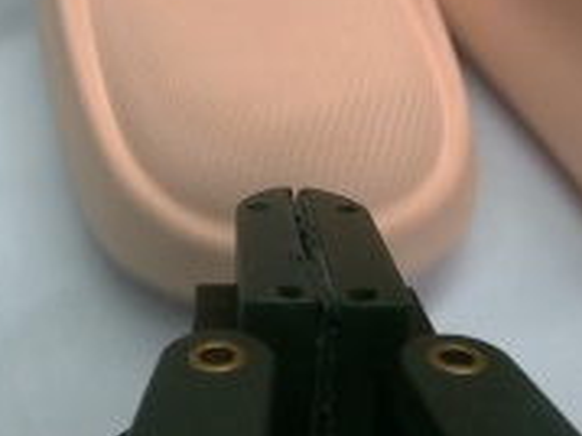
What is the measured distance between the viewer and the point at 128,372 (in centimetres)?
14.2

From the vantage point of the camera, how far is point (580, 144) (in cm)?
17.6

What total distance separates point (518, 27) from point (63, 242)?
0.411ft

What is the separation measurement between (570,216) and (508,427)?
12.0 cm

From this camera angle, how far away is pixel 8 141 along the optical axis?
17.6 centimetres

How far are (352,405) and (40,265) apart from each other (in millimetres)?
98

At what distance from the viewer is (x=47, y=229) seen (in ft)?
0.528

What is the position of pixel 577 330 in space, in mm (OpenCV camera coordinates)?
(61, 24, 154)

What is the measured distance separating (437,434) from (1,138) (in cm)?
14.7

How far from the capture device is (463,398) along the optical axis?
2.72 inches

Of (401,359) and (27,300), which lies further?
(27,300)

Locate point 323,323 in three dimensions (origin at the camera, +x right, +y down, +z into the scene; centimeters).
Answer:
(0.4, 1.2, 8.1)

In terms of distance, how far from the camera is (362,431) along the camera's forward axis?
82 millimetres

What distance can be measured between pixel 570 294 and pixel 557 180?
0.110ft

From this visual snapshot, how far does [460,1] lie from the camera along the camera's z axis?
7.97 inches

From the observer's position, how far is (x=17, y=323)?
0.146 m

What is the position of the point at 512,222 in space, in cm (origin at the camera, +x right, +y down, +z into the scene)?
(5.2, 0.1, 17.1)

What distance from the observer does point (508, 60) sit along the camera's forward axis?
0.191 metres

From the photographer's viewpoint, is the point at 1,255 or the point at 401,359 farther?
the point at 1,255

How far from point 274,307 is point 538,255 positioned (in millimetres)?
103
